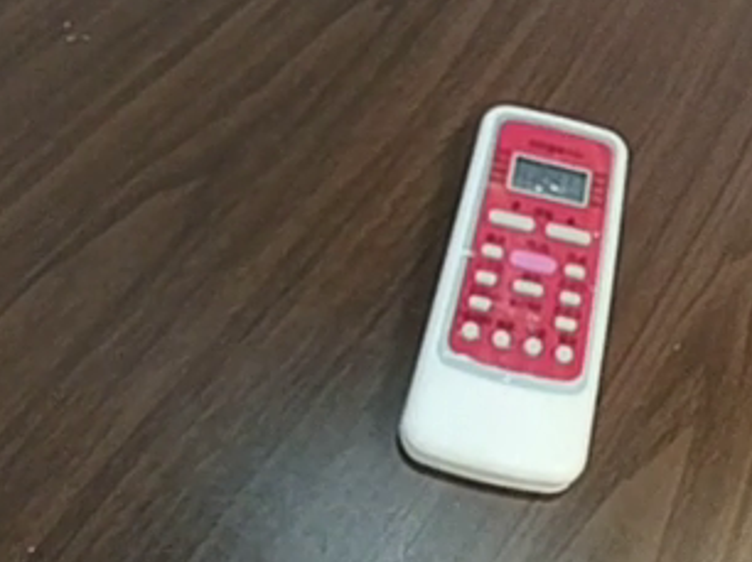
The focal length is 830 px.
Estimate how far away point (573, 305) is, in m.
0.250
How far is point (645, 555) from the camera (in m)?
0.224
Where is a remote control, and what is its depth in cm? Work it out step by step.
Position in the image: (502, 391)
Opposite edges: (441, 279), (606, 320)
Apparent size = sqrt((606 - 441)^2 + (320 - 279)^2) = 170 px
True size ≈ 5.2 cm
Distance from the camera = focal length * true size / apparent size = 830 * 5.2 / 170 = 25.4 cm
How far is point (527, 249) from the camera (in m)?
0.260
